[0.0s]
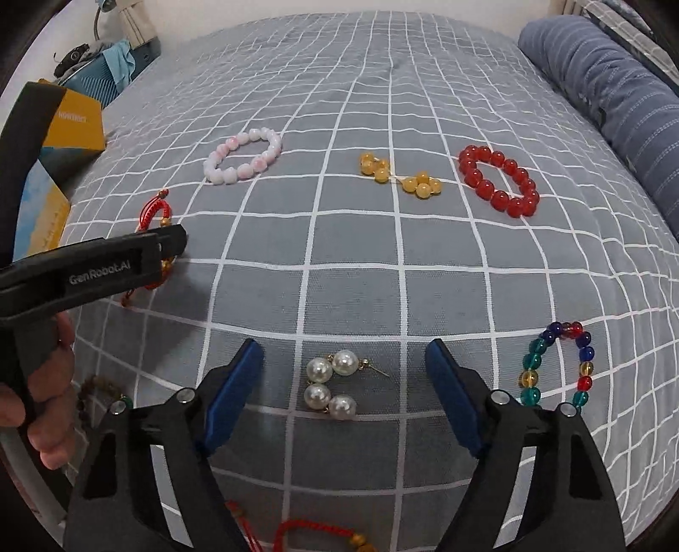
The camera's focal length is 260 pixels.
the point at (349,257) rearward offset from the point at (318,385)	3.2 cm
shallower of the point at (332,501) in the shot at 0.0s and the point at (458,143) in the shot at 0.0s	the point at (332,501) in the shot at 0.0s
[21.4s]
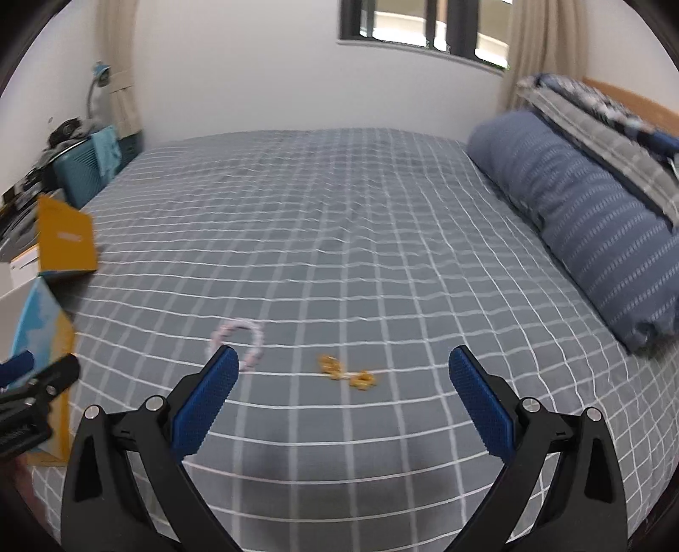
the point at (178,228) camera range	48.1 cm
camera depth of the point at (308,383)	24.5 cm
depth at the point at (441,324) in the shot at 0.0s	12.2 cm
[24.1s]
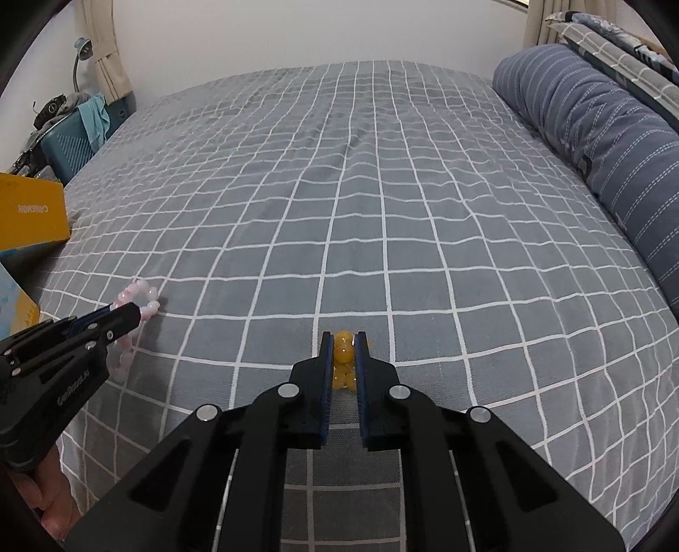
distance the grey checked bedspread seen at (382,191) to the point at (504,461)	27.7 cm
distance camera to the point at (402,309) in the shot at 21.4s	33.3 cm
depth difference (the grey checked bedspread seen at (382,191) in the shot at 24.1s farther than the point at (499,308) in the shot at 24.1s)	10.7 cm
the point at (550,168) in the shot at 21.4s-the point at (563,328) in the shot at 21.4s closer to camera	the point at (563,328) in the shot at 21.4s
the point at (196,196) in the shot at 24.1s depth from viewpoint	29.7 cm
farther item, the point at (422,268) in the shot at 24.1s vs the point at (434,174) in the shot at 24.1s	the point at (434,174) in the shot at 24.1s
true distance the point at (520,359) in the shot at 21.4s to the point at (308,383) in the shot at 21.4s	25.6 cm
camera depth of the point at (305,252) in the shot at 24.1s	21.8 cm
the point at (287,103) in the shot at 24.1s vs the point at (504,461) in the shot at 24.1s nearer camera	the point at (504,461) in the shot at 24.1s
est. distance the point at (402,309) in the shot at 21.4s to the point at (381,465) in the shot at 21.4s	19.7 cm
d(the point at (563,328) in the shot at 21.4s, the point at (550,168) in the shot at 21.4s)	39.7 cm
